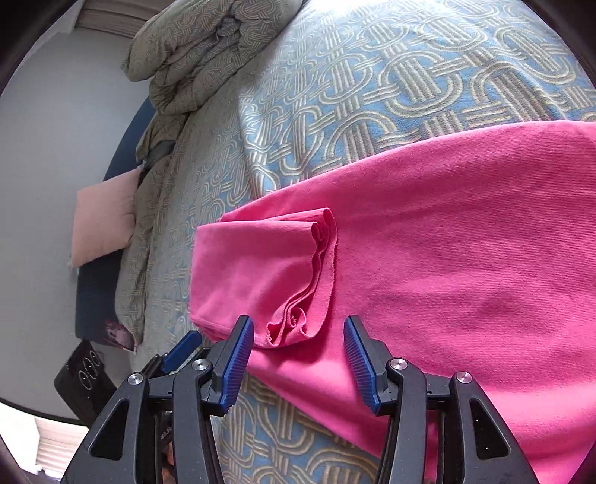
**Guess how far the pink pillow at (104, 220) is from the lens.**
Approximately 691 millimeters.

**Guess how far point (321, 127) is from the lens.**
Approximately 183 millimeters.

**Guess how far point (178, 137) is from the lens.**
Approximately 725 millimeters.

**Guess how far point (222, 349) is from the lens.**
Approximately 90 millimeters.

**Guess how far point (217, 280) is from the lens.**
Approximately 207 millimeters.

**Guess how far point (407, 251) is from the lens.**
Approximately 106 millimeters.

